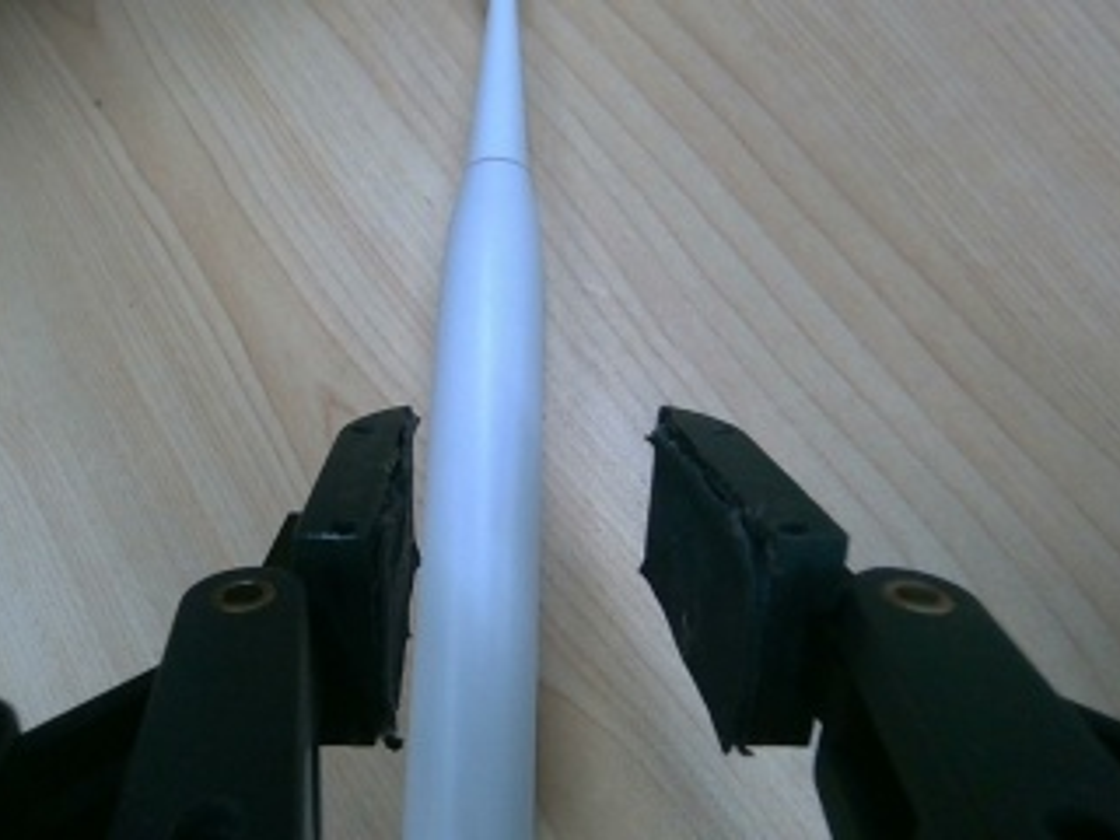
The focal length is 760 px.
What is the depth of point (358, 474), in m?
0.09
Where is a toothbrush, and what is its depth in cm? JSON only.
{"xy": [470, 778], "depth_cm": 14.2}
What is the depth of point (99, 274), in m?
0.20
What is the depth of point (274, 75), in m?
0.21
